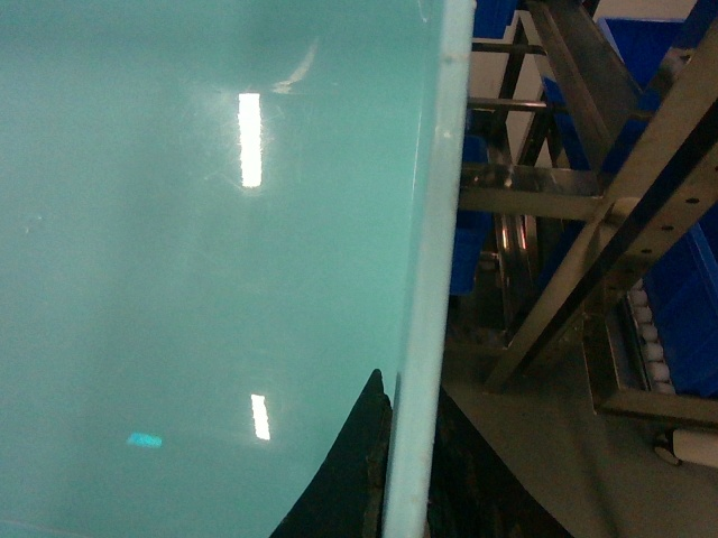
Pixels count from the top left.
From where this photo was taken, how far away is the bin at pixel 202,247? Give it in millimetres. Close to 164 mm.
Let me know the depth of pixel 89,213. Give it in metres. The camera is 0.178 m from pixel 89,213.
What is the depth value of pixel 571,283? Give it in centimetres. Roughly 62.2 cm.
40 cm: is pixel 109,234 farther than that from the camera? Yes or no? no
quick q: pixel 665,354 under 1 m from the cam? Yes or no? yes
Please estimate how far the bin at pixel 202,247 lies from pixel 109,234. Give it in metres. That's roughly 0.043 m.
